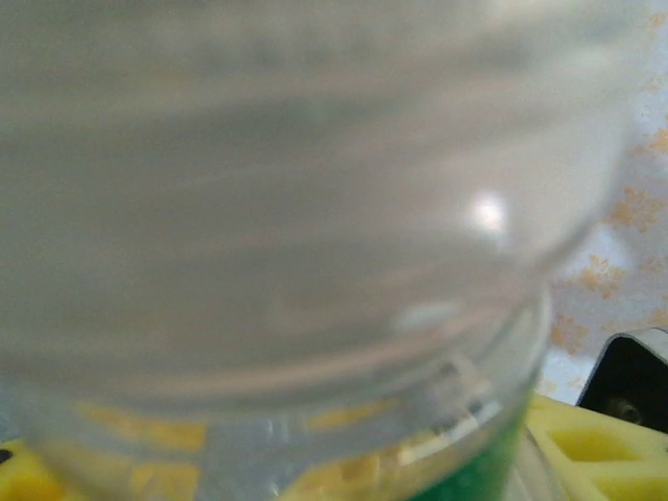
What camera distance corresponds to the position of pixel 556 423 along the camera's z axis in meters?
0.071

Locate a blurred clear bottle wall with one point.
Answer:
(314, 209)

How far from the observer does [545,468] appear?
0.198 ft

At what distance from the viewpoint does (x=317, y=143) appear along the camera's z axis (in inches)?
11.14

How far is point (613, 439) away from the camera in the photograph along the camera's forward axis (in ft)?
0.218

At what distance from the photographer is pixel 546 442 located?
0.217ft
